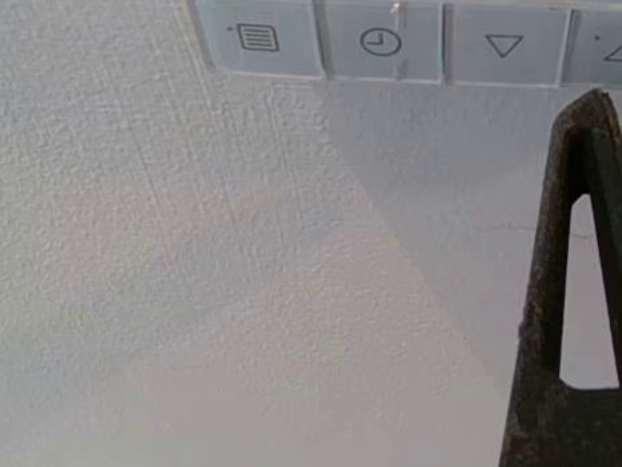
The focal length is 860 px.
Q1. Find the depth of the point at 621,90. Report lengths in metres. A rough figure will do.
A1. 0.11 m

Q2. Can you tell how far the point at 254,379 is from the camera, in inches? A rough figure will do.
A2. 10 in

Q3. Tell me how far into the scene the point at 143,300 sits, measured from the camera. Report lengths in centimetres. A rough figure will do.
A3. 22 cm

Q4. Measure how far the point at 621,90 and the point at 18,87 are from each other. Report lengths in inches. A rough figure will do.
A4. 4 in

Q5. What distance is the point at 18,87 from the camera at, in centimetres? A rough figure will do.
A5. 16 cm

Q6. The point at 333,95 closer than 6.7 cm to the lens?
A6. no

